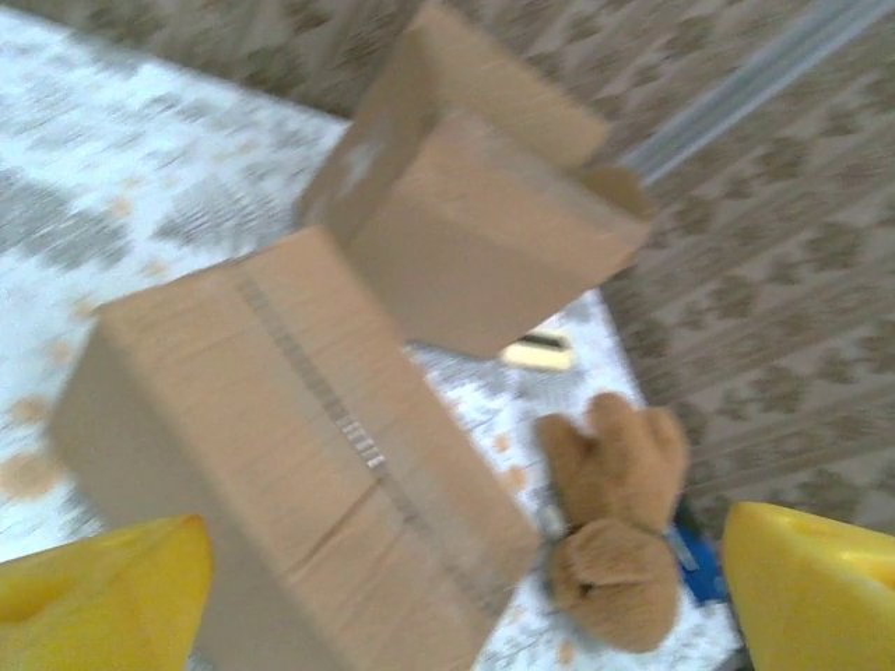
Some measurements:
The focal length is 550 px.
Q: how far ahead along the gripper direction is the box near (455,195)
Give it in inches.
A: Approx. 12.7in
